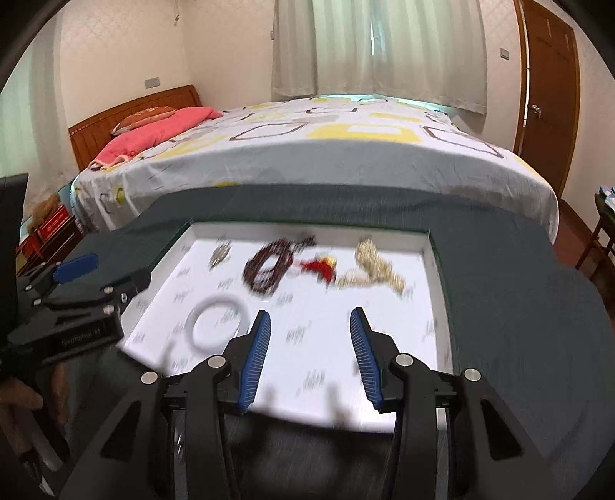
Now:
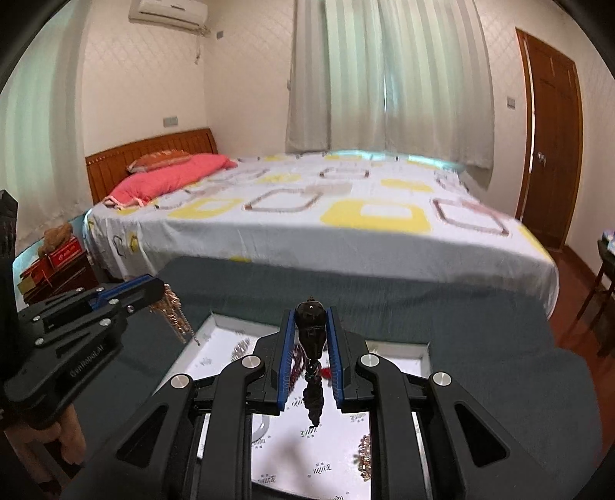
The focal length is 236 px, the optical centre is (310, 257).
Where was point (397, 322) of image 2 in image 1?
[392, 223]
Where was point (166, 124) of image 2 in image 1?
[148, 86]
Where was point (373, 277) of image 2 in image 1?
[363, 187]
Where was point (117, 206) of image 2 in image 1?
[103, 167]
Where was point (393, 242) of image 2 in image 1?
[382, 151]
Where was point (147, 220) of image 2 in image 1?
[132, 168]
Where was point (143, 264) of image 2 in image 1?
[129, 214]
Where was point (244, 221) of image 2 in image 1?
[227, 148]
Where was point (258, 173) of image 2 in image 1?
[243, 117]
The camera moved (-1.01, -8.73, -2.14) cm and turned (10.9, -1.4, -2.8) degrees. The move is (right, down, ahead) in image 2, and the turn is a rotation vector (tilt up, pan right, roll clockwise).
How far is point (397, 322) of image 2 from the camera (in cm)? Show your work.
Match in image 1: (392, 223)
Lens distortion: too large to triangulate
Estimated depth: about 36.3 cm
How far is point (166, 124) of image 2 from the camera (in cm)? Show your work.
Match in image 1: (148, 86)
Lens distortion: too large to triangulate
Estimated depth: about 146.4 cm
